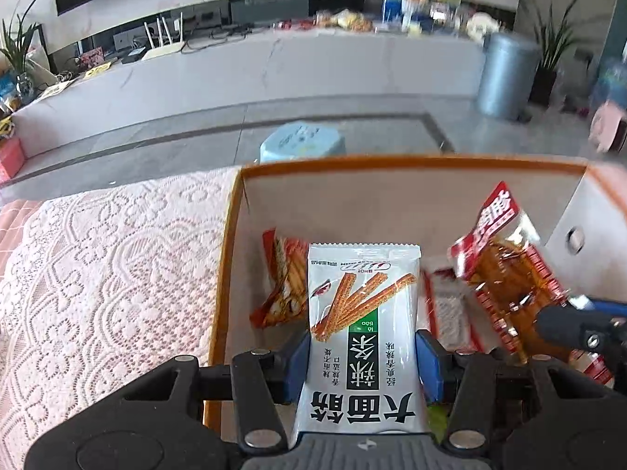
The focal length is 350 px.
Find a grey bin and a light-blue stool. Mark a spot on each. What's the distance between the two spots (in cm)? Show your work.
Grey bin: at (513, 58), depth ≈ 121.2 cm
Light-blue stool: at (296, 140), depth ≈ 92.0 cm
Gap across the image ≈ 96.9 cm
Depth gap = 121.2 - 92.0 = 29.2 cm
Distance = √(gap across the image² + depth gap²) = √(96.9² + 29.2²) = 101.2 cm
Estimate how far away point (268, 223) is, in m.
0.253
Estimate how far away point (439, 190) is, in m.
0.256
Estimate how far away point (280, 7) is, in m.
1.310
